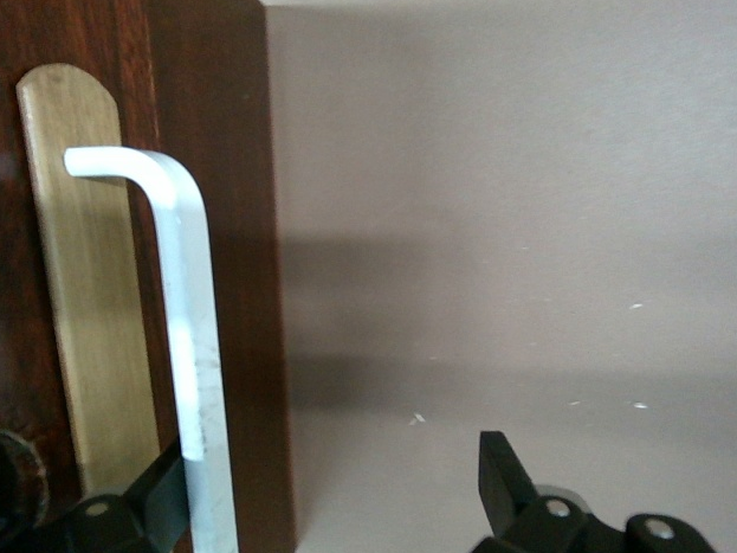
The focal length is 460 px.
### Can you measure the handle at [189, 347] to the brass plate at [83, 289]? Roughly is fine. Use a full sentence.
The distance separating the handle at [189, 347] and the brass plate at [83, 289] is roughly 4 cm.

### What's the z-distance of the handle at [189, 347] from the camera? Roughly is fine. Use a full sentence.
From the lens, the handle at [189, 347] is about 12 cm away.

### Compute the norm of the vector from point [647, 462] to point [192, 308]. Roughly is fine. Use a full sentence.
Point [192, 308] lies at a distance from point [647, 462] of about 25 cm.

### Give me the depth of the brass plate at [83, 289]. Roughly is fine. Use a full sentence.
The brass plate at [83, 289] has a depth from the camera of 13 cm.

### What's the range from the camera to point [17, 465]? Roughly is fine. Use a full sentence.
Measured from the camera, point [17, 465] is 12 cm away.

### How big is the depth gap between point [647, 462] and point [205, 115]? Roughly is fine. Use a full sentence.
The offset in depth of point [647, 462] relative to point [205, 115] is 5 cm.

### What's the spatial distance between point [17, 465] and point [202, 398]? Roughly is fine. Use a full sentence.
Measured in 3D, the distance from point [17, 465] to point [202, 398] is 5 cm.

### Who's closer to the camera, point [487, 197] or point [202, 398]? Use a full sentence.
Between point [487, 197] and point [202, 398], the one that comes first in depth is point [202, 398].

